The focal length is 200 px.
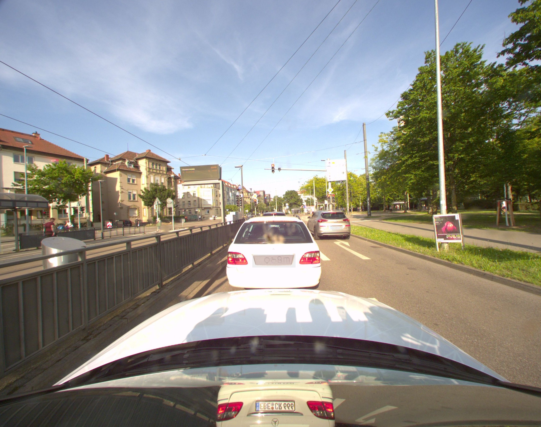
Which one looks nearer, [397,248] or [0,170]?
[397,248]

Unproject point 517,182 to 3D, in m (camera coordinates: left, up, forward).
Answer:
(-14.66, 1.77, 12.22)

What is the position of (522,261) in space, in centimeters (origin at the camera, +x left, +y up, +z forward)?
(-585, -113, 476)

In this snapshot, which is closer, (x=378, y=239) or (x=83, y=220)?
(x=378, y=239)

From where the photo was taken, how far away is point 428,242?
7886 mm

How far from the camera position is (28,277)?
5892mm

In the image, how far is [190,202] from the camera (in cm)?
7711

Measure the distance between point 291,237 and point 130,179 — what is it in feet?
178

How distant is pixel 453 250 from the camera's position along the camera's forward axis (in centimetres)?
602

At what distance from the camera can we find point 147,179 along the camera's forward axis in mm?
47392

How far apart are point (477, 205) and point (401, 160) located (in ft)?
154

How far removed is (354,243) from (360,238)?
152 cm

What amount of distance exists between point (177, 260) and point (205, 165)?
5202 millimetres

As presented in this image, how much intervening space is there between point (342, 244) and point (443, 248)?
367 cm

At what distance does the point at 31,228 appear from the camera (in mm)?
28366

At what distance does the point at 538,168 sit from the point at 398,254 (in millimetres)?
7116

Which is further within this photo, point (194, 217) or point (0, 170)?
point (194, 217)

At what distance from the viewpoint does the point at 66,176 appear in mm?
26075

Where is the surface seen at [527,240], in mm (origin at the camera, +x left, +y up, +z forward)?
(-8666, -955, 6924)

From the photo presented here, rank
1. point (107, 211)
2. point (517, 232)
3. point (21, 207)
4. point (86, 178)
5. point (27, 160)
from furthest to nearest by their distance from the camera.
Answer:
point (107, 211)
point (27, 160)
point (86, 178)
point (21, 207)
point (517, 232)

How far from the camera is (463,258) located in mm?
5490

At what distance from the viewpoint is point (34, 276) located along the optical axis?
5986 millimetres

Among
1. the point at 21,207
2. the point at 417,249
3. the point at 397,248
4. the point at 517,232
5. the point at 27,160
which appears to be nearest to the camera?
the point at 417,249
